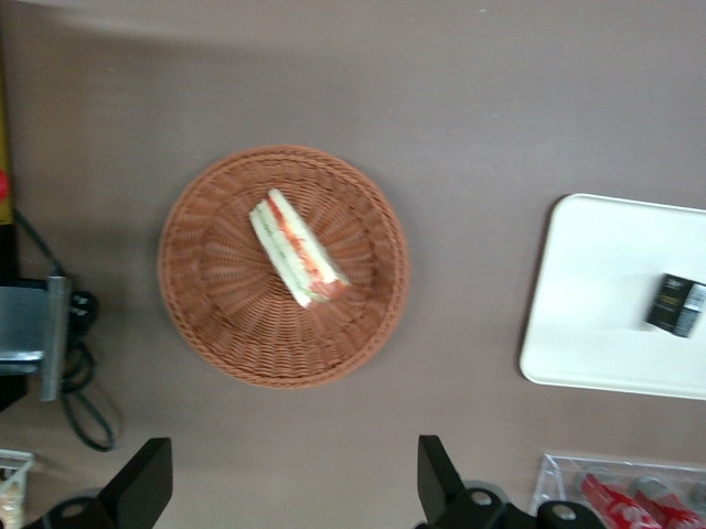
In this photo, of pixel (247,472) and pixel (308,18), the one closer to the camera is pixel (308,18).
Seen from the camera, pixel (618,312) lies at a depth of 23 inches.
The distance from the camera to pixel (618,192) is 22 inches.
